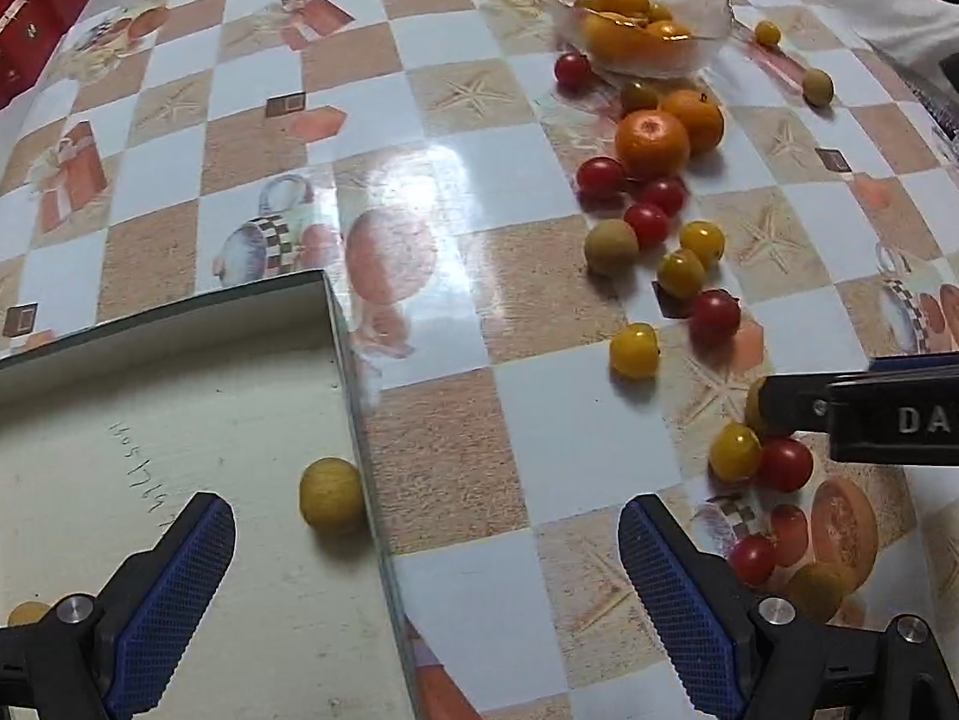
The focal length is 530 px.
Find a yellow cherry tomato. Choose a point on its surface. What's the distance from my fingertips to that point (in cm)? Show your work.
Where the fingertips would meet: pixel (424, 491), depth: about 13.1 cm
Yellow cherry tomato: pixel (633, 353), depth: about 19.5 cm
Forward = object depth - fingertip depth = 19.5 - 13.1 = 6.4 cm
Right of the fingertips: about 8.1 cm
Down from the fingertips: about -3.5 cm
Total distance = sqrt(forward^2 + right^2 + down^2) = sqrt(6.4^2 + 8.1^2 + (-3.5)^2) = 10.9 cm
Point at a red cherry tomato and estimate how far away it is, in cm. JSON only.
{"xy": [787, 462], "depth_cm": 16.9}
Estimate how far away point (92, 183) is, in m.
0.282
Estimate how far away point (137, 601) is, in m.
0.071
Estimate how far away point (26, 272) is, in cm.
25.5
